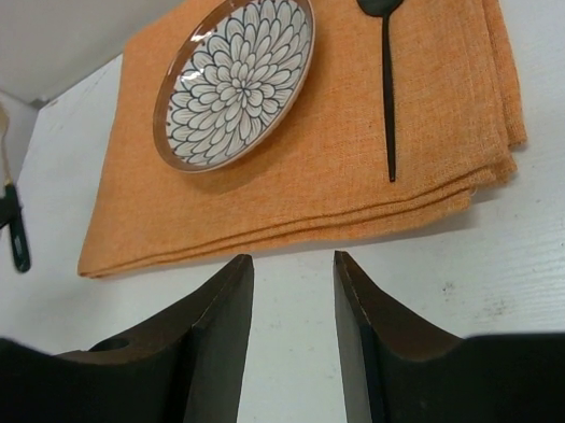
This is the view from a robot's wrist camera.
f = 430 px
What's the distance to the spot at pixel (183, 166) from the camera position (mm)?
The camera is 399 mm from the spot at pixel (183, 166).
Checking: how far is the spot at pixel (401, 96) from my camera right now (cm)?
Somewhere near 31.2 cm.
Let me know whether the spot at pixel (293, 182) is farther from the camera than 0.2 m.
yes
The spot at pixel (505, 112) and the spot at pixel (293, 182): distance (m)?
0.161 m
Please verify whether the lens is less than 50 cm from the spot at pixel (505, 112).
yes
